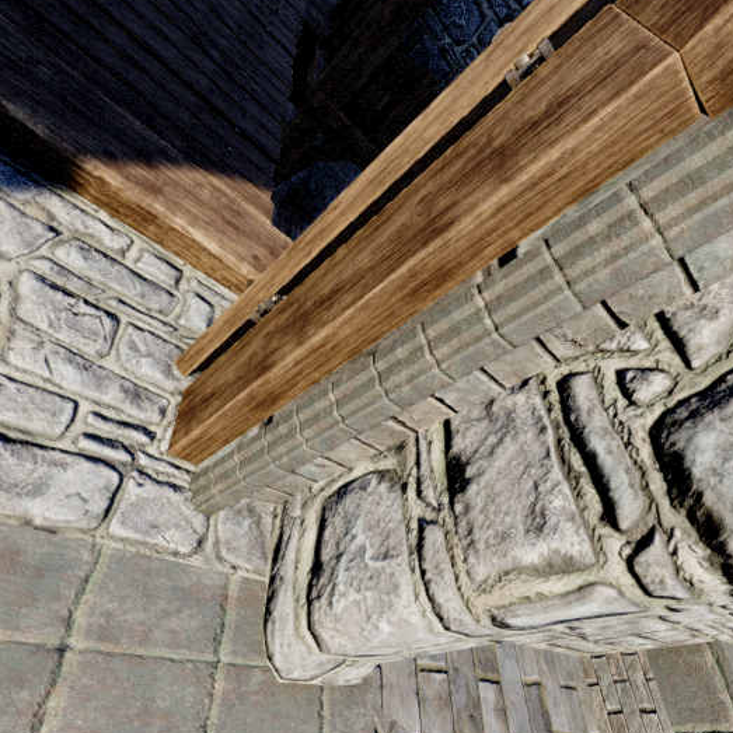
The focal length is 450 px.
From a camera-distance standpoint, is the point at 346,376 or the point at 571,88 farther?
the point at 346,376

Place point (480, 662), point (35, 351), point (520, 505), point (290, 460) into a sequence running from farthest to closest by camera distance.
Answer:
point (480, 662), point (35, 351), point (290, 460), point (520, 505)

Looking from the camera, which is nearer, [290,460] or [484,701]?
[290,460]

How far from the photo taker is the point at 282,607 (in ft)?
5.78

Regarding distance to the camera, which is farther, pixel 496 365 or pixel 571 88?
pixel 496 365

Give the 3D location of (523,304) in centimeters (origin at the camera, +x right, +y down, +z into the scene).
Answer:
(37, -14, 107)

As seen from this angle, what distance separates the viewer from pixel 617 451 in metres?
1.14

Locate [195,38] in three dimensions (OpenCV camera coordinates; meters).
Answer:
(-1.30, -2.47, 3.53)

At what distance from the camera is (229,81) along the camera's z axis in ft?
11.8

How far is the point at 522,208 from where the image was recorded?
108 centimetres

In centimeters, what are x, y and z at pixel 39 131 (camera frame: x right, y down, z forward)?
(-144, -103, 202)

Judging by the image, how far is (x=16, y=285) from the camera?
70.4 inches

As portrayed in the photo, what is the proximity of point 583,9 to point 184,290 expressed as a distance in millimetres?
2032

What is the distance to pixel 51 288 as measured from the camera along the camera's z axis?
1.89m

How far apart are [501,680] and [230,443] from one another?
2469 millimetres

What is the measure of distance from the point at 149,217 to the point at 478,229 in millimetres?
1898

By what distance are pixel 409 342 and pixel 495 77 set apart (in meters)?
0.74

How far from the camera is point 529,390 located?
1416 millimetres

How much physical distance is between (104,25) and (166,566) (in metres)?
3.09

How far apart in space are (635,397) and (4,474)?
193 cm

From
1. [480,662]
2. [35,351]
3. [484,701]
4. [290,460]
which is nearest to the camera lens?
[290,460]

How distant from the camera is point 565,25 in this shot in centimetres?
120

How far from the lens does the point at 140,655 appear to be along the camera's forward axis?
1.45 meters
